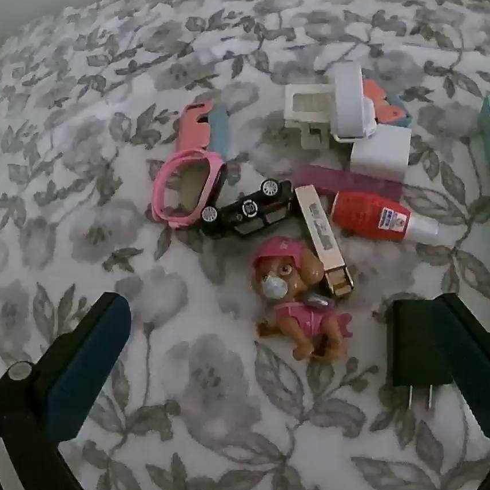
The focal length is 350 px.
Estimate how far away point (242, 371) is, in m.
0.20
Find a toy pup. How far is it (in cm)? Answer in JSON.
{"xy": [287, 270], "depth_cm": 20.6}
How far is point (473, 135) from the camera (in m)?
0.27
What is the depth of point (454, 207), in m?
0.24
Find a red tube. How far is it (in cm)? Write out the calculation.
Pixel: (379, 218)
Edges: (380, 239), (390, 200)
Span in the image = sqrt((390 - 380)^2 + (239 - 200)^2) = 40 px
Physical span: about 2.8 cm
Distance = focal length * physical span / span in the image = 350 * 2.8 / 40 = 24.5 cm
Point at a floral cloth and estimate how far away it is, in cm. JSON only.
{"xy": [214, 438], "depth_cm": 18.3}
